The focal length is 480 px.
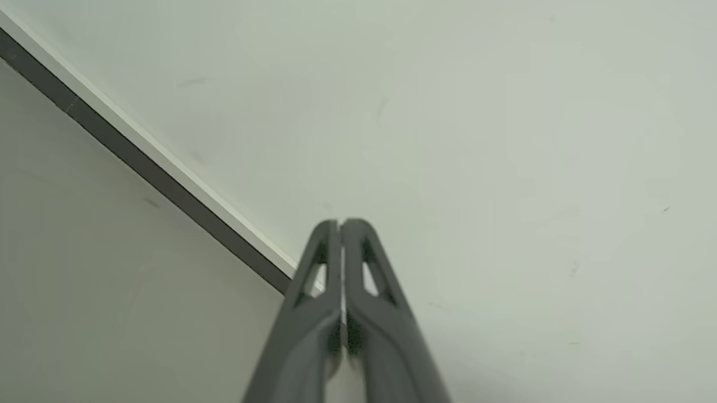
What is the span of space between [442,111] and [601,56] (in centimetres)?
19.8

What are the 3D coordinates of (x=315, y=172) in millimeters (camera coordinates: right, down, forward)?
(-64, -42, 691)

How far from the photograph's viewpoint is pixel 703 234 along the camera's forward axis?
73.0 cm

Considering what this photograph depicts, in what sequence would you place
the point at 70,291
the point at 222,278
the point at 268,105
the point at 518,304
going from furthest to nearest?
the point at 518,304 → the point at 222,278 → the point at 268,105 → the point at 70,291

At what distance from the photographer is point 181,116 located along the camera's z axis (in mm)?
644

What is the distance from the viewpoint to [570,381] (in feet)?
3.111

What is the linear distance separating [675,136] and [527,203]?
0.205m

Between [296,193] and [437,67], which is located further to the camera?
[296,193]

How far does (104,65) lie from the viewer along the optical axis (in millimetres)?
600

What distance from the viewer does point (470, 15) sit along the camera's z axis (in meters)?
0.554

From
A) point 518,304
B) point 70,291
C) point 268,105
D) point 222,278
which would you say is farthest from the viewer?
point 518,304

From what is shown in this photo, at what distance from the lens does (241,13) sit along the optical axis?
1.827 ft

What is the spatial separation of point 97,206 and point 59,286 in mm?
124

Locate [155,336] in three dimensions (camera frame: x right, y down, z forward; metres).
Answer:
(-0.250, 0.167, 0.585)

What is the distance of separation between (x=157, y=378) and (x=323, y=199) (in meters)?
0.320

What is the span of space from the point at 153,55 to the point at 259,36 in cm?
14.5

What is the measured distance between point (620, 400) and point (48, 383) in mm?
976

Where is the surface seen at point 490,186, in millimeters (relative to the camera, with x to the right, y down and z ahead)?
(186, -22, 696)

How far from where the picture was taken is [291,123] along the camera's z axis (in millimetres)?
644

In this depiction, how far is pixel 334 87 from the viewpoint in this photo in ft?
2.006

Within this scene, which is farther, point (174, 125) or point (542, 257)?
point (542, 257)

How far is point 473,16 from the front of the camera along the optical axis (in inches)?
21.86

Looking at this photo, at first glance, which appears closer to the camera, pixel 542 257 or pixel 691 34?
pixel 691 34
